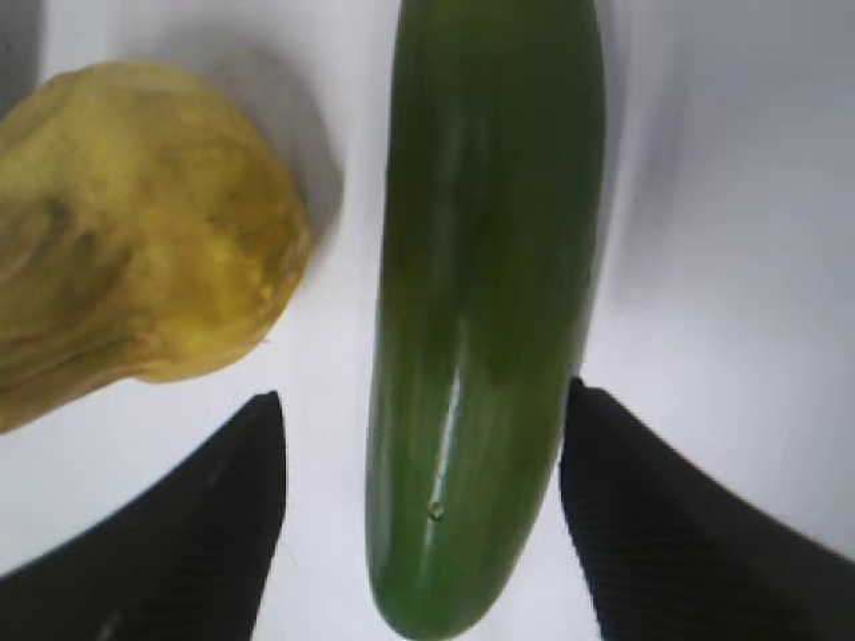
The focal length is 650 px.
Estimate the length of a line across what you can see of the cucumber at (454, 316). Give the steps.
Actual size ≈ 4.6 cm
Edges: (378, 311), (582, 325)
Apparent size = √((582 - 378)² + (325 - 311)²) = 204 px
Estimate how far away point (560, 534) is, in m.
0.190
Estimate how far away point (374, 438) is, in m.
0.163
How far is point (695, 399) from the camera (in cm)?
16.7
